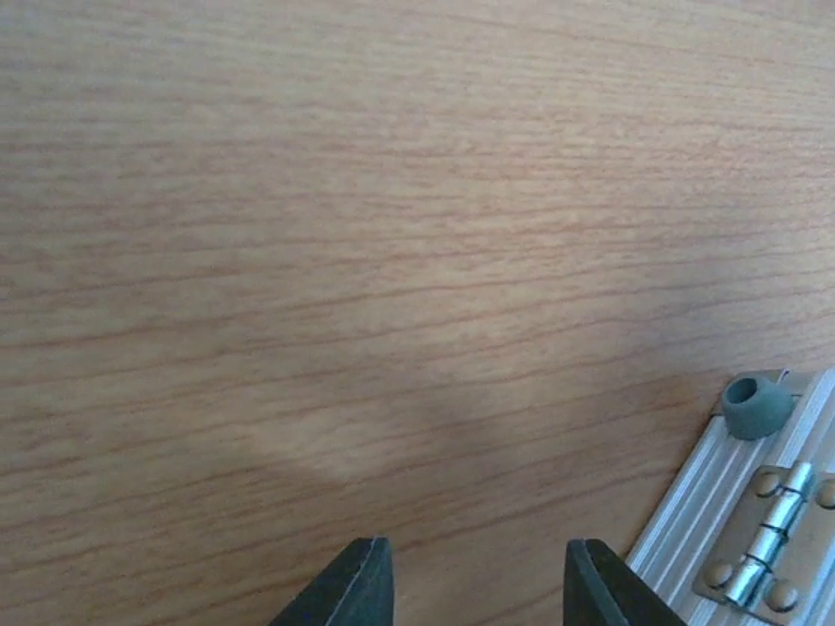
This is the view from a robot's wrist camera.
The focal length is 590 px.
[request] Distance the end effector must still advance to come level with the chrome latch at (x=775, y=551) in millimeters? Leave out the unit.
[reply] 11
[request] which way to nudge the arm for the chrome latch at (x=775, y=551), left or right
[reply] right
